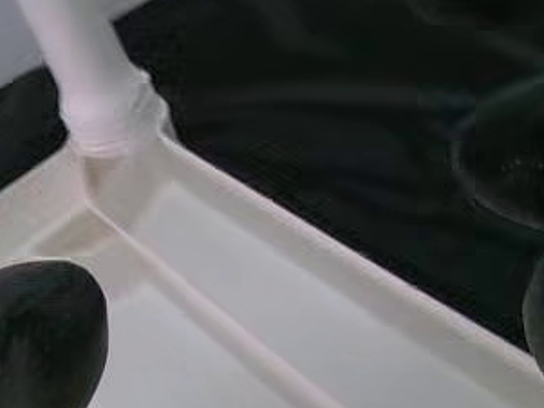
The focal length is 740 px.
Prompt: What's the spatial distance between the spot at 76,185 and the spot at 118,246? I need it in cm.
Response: 4.3

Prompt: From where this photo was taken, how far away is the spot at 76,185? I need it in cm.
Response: 39.0

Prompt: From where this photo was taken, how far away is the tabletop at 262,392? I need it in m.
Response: 0.295

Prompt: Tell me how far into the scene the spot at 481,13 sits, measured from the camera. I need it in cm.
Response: 14.6

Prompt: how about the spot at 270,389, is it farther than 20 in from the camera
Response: No

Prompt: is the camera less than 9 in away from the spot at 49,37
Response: No

